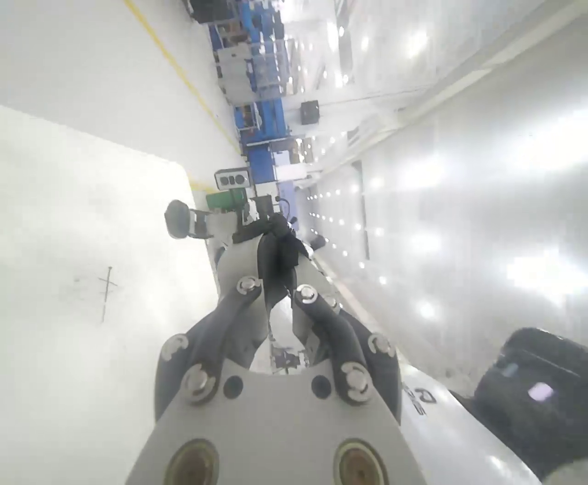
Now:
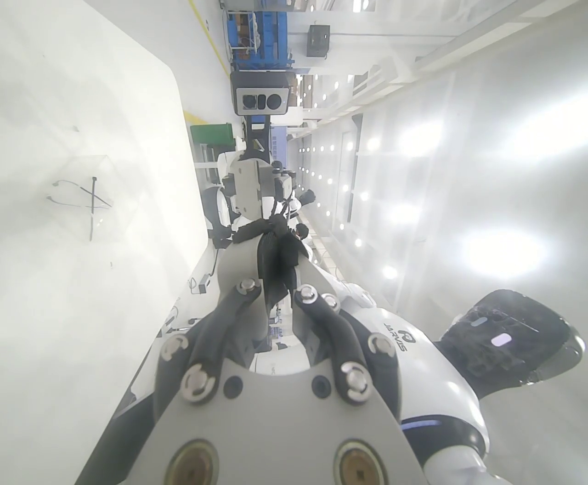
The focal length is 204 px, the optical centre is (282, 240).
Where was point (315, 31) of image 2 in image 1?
[306, 106]
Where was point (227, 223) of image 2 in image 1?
hidden
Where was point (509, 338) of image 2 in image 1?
[548, 389]
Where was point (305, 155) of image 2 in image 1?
[314, 202]
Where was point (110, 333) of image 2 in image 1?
[114, 413]
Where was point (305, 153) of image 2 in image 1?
[313, 200]
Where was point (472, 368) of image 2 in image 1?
[516, 432]
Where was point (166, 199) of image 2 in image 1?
[176, 269]
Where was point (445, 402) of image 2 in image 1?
[484, 483]
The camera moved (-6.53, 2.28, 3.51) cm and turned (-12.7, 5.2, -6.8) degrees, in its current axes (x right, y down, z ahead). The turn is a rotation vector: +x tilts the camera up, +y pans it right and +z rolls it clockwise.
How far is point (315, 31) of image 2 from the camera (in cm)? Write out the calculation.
Match in image 1: (306, 106)
Lens distortion: small
Corrected for the turn = (306, 106) rotated by (12.7, -5.2, 6.8) degrees = (312, 35)
Disparity in y = 35 − 31 = 4 px, too small to triangulate
Estimated depth ≈ 436.5 cm
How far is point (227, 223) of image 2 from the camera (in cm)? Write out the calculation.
Match in image 1: hidden, so can't triangulate
Estimated depth ≈ 267.8 cm
